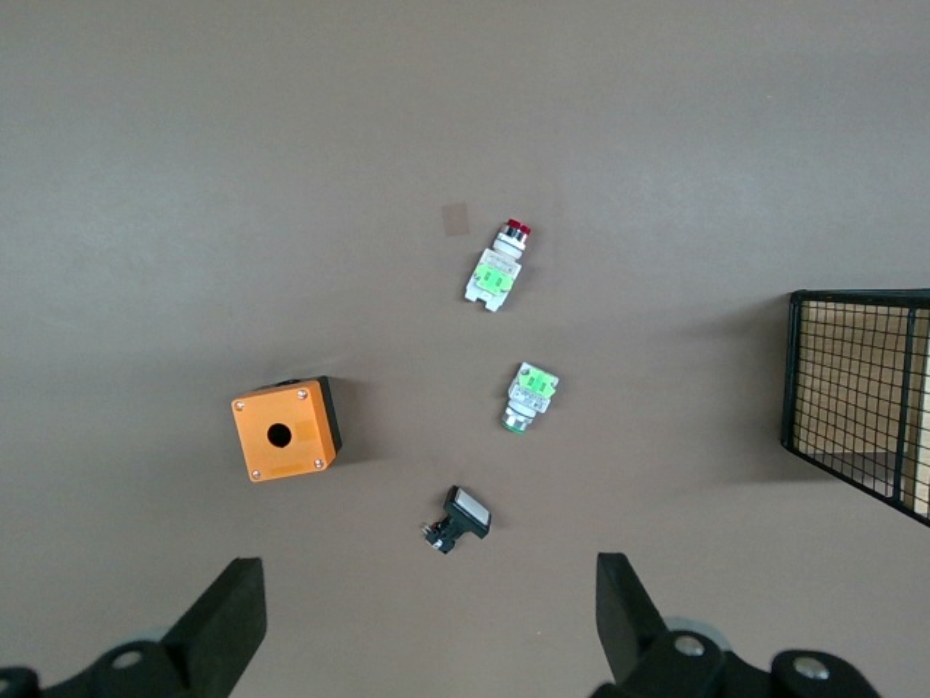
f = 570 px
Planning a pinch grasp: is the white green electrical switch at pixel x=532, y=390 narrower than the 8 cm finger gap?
Yes.

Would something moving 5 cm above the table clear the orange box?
No.

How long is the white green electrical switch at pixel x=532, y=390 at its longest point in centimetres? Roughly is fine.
6

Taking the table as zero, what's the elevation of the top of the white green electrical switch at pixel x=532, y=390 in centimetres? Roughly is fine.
3

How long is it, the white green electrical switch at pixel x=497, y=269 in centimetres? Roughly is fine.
8

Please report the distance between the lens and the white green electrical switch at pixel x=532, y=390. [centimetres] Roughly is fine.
53

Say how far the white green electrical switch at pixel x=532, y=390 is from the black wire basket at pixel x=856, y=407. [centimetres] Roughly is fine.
27

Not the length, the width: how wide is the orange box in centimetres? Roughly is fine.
8

